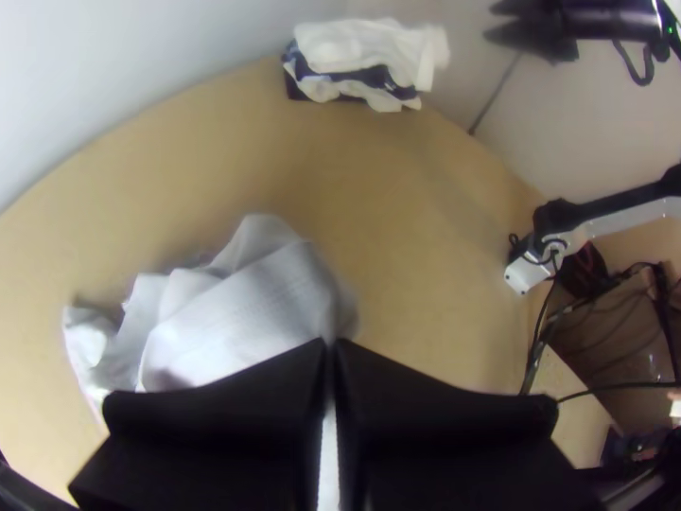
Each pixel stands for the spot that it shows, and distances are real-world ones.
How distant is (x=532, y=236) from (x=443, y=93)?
2.799ft

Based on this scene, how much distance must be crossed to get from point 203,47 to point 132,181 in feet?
1.31

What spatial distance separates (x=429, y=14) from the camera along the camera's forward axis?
2.758ft

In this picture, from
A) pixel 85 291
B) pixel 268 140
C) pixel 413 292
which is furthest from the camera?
pixel 268 140

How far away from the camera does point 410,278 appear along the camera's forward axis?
1.406 ft

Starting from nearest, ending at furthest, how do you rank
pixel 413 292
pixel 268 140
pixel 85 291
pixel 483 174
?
pixel 85 291
pixel 413 292
pixel 268 140
pixel 483 174

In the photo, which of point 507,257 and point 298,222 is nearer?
point 298,222

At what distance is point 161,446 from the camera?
0.124ft

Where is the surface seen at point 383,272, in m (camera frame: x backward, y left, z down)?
(-0.423, -0.056, 0.021)

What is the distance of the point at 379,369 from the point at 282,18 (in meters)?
0.93

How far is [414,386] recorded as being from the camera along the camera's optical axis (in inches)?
2.35

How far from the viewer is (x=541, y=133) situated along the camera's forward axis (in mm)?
973

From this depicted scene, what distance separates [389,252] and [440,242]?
92 millimetres

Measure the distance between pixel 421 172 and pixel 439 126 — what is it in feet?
0.60

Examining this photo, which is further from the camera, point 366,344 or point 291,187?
point 291,187

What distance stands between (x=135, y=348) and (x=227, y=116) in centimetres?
40.3

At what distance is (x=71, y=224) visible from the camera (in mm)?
335

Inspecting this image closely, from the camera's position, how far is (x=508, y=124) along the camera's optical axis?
3.425ft

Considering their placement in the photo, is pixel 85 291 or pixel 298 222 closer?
pixel 85 291

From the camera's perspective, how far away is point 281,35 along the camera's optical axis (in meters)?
0.74

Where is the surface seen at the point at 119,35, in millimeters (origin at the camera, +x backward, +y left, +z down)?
(-382, 390, -400)

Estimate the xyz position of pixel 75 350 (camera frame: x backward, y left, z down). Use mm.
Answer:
(-259, 290, 103)

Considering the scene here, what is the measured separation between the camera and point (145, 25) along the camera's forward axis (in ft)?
1.35
